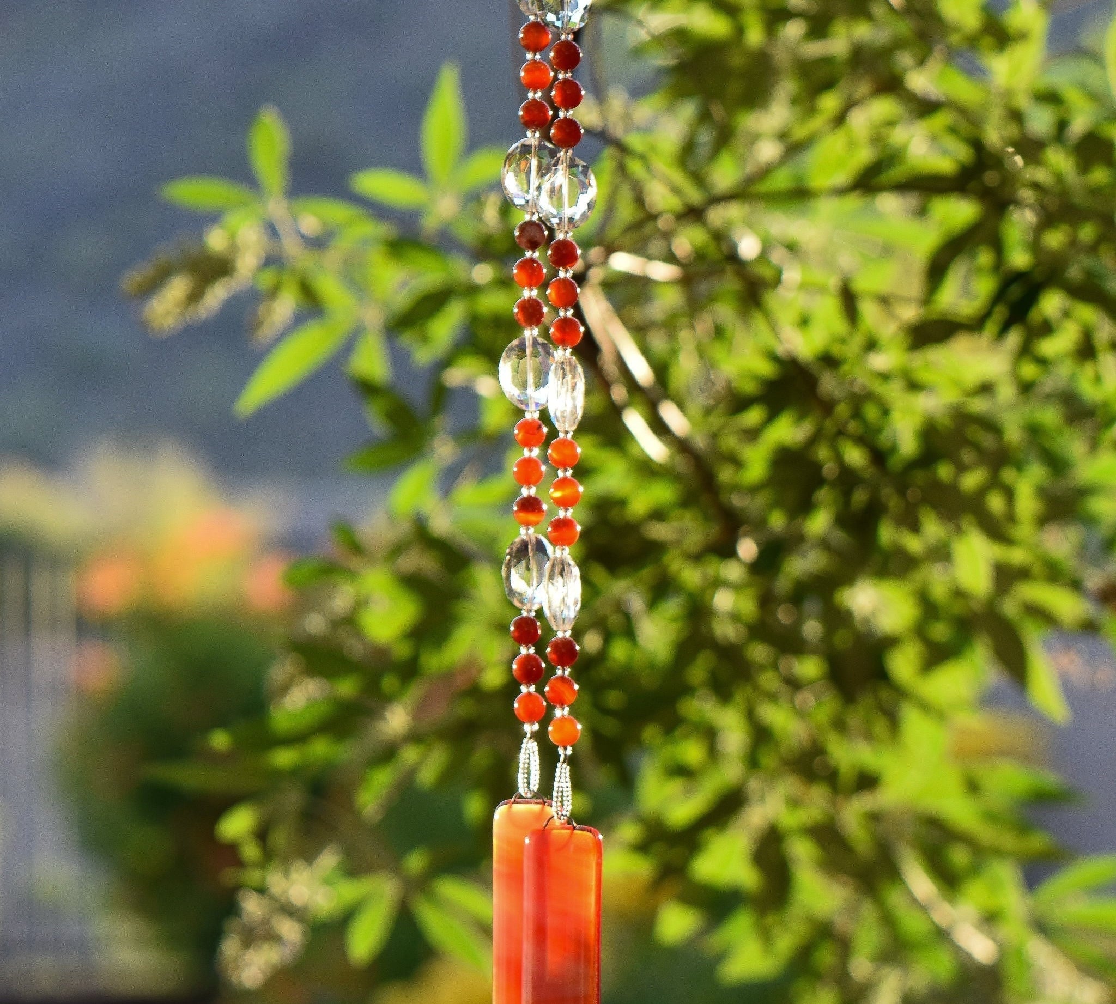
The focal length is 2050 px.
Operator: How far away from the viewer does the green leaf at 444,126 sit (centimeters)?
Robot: 60.1 centimetres
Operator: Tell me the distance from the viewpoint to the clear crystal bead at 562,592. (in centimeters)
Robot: 38.6 centimetres
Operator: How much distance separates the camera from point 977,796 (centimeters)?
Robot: 59.4 centimetres
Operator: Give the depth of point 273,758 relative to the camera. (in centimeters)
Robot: 55.7 centimetres
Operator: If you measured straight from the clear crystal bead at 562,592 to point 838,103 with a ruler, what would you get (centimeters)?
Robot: 22.4 centimetres
